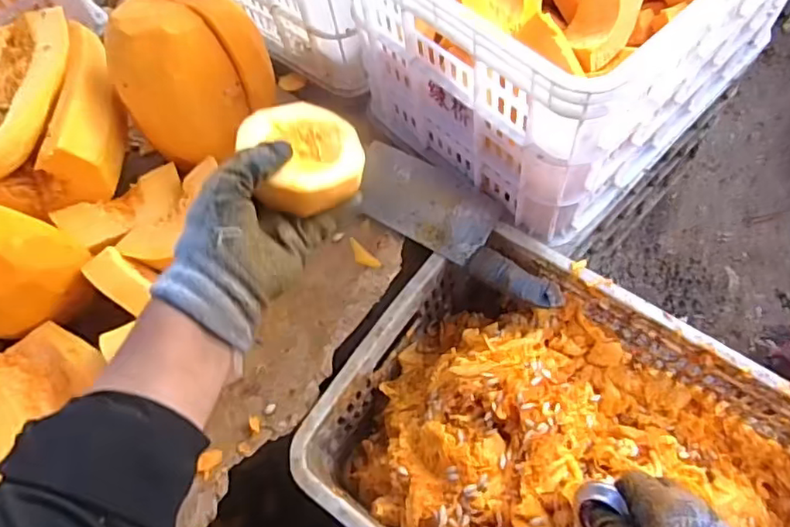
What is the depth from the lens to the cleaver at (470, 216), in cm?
68.9
